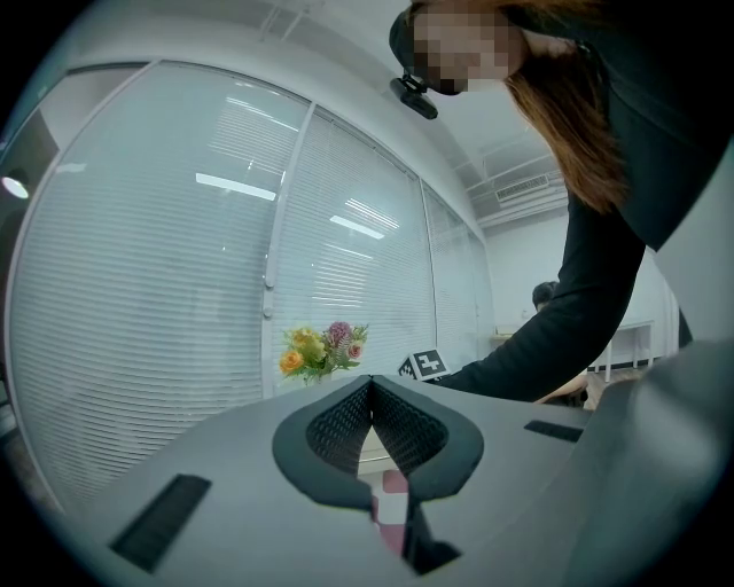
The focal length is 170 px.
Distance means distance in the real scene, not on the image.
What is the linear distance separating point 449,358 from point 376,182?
1429 mm

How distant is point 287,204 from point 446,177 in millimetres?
2328

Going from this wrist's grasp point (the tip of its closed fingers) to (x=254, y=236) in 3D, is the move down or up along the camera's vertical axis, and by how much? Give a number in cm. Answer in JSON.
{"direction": "up", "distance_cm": 25.5}

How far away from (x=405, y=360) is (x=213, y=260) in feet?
2.03

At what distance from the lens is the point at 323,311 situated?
0.67m

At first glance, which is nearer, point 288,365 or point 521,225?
point 288,365

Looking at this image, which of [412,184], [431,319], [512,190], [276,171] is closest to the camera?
[276,171]

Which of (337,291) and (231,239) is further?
(337,291)

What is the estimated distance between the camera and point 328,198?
74.9 cm

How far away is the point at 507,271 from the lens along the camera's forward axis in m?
2.65

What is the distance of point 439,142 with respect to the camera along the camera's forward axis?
77.45 inches

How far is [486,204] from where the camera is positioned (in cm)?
280.5

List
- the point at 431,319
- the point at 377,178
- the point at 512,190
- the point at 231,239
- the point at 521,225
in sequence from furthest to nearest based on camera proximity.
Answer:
the point at 521,225 > the point at 512,190 > the point at 431,319 > the point at 377,178 > the point at 231,239

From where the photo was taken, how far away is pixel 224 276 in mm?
454

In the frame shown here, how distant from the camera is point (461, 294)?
164.1cm

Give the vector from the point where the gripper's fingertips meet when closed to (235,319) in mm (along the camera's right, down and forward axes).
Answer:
(-427, 26, 355)

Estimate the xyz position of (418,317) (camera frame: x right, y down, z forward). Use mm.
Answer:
(317, 148, 1083)

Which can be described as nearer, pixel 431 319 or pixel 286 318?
pixel 286 318

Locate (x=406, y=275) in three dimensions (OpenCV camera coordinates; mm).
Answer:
(236, -115, 1061)

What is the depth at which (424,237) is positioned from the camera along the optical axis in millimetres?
1297

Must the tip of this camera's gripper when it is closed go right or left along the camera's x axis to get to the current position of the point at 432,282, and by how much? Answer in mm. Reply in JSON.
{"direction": "right", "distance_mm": 477}

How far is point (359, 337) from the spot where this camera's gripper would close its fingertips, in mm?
371

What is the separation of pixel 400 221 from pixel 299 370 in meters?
1.07

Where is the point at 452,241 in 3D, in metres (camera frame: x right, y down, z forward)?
(0.888, -0.561, 1.691)

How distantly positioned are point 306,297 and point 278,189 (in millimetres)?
458

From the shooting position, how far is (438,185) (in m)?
1.68

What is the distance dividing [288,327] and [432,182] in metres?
1.90
